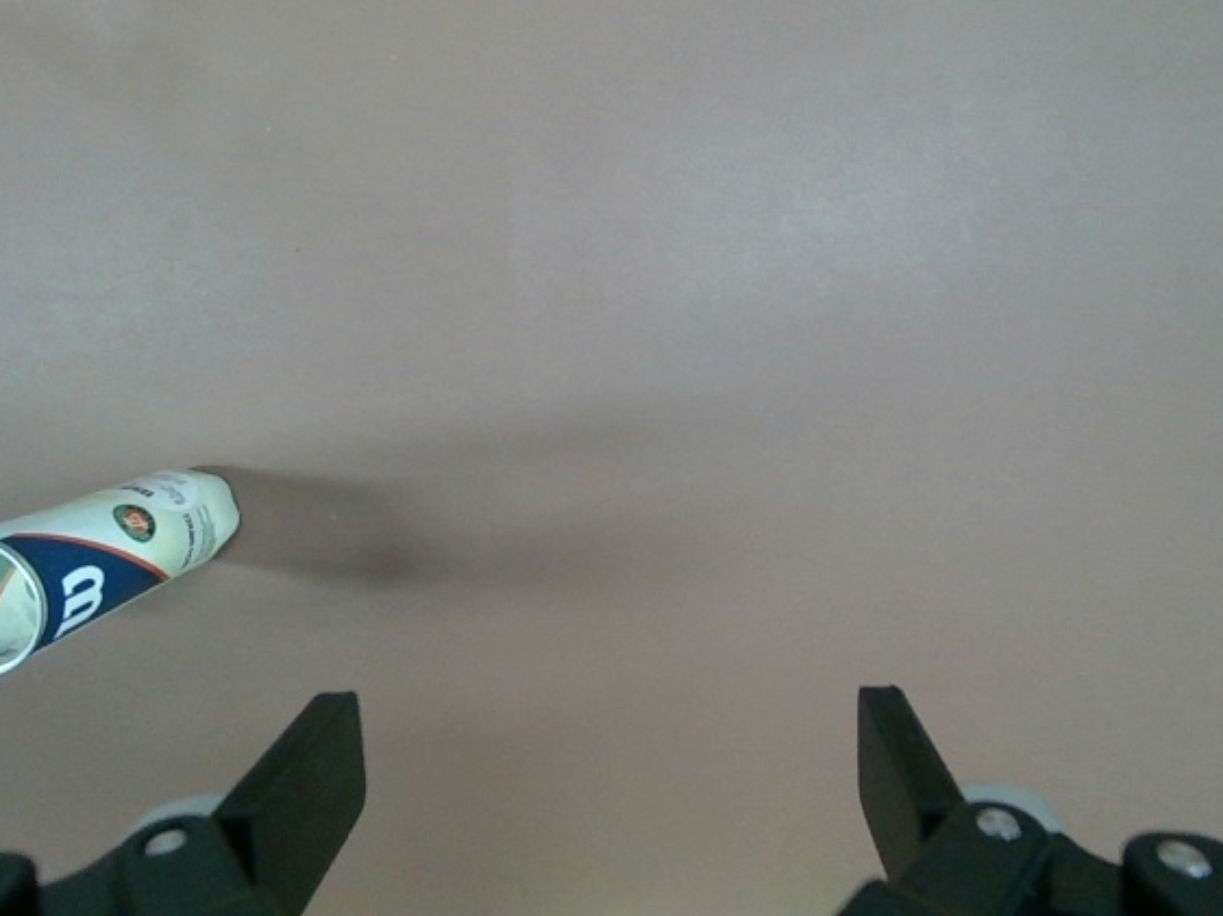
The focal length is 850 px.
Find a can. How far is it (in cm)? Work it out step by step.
Pixel: (88, 558)
Opposite edges: (60, 506), (113, 611)
Size in pixels = √((113 - 60)² + (611 - 506)²) = 118 px
Actual size ≈ 6.9 cm
Distance from the camera = focal length · actual size / size in pixels = 850 · 6.9 / 118 = 49.7 cm
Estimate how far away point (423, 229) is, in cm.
61.3
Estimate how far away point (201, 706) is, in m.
0.66
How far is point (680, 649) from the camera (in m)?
0.64
